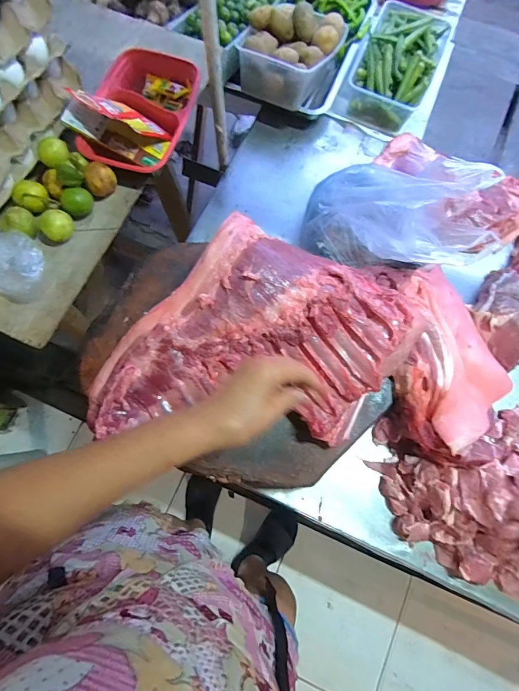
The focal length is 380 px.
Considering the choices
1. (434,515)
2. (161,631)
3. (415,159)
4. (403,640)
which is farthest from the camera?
(403,640)

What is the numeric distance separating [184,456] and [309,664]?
1.144 m

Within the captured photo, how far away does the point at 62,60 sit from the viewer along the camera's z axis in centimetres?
55.8

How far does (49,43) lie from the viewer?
519 millimetres

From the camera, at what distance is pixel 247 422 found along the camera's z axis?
14.16 inches

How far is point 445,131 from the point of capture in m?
1.855

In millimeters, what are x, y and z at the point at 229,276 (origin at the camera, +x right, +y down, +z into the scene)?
(-42, -96, 531)

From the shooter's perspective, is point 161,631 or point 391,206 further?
point 391,206

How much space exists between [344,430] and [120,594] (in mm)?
347

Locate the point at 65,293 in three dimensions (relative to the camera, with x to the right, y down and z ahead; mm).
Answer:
(-282, -76, 554)

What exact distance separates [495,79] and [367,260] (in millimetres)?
1911

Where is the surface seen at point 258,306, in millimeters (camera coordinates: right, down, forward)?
(-1, -55, 527)

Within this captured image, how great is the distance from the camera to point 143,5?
2.309 ft

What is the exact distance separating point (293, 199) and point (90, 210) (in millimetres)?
382

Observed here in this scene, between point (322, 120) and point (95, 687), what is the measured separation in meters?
0.925

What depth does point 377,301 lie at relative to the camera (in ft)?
1.696

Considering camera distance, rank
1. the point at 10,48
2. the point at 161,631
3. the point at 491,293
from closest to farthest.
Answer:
the point at 161,631 < the point at 10,48 < the point at 491,293

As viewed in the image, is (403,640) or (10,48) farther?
(403,640)

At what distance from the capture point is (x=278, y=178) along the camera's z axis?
77.6cm

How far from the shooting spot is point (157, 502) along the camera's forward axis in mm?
1203

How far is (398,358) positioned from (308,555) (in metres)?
1.040

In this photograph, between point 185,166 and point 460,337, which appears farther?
point 185,166

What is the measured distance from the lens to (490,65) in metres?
1.895
